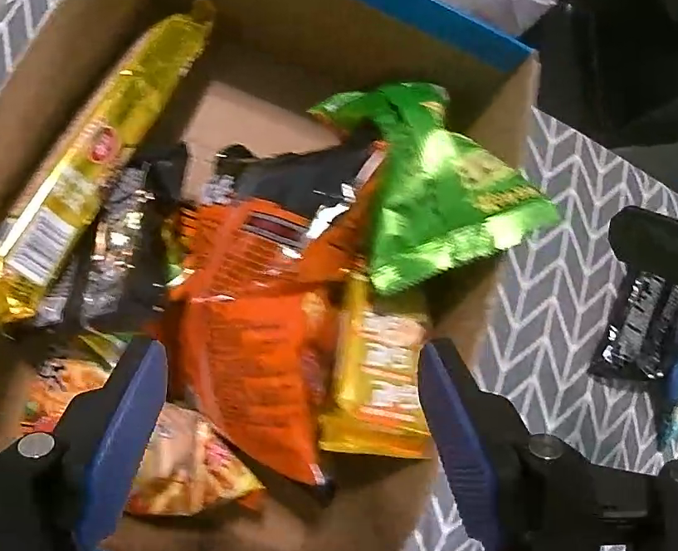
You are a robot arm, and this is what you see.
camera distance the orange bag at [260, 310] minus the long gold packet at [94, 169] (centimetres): -3.0
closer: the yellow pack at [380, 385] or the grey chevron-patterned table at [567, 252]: yellow pack
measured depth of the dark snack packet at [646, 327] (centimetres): 33.7
